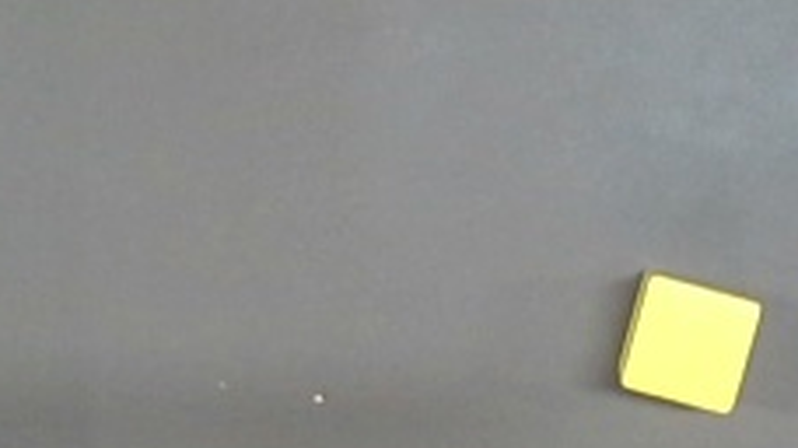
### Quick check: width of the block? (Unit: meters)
approximately 0.058 meters

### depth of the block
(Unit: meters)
approximately 0.591 meters

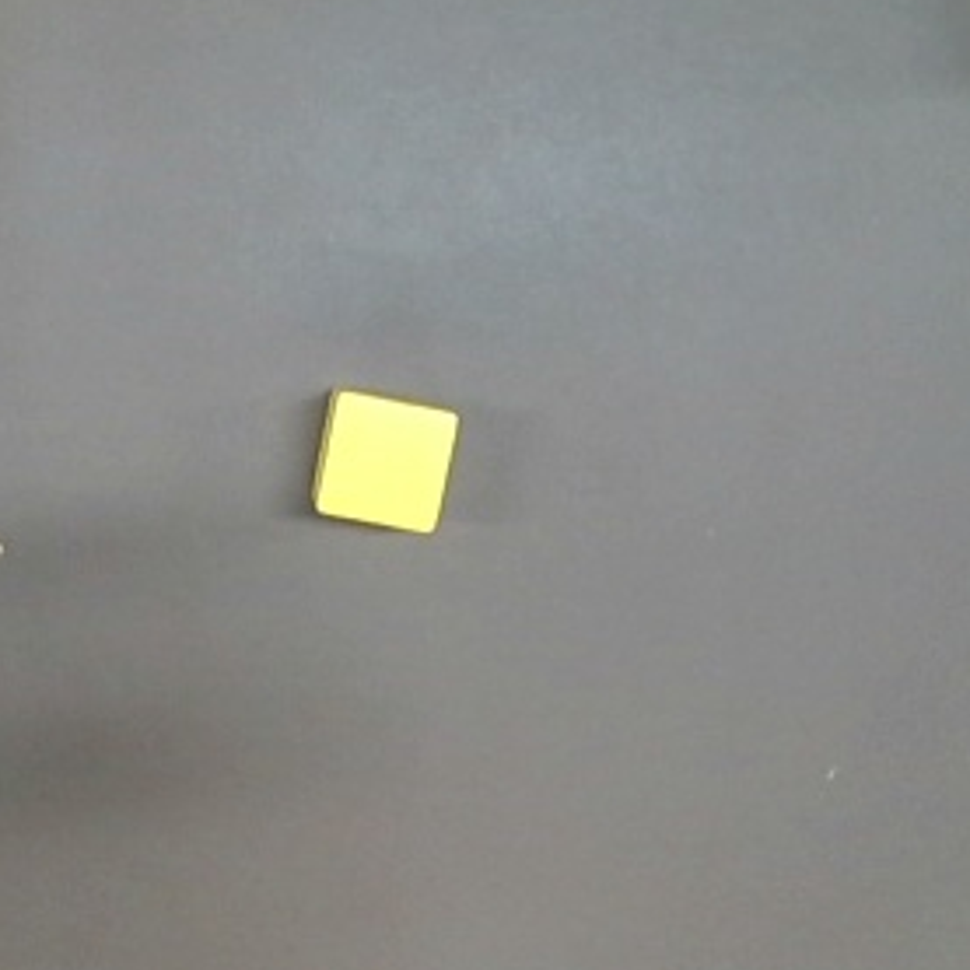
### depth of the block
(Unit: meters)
approximately 0.557 meters

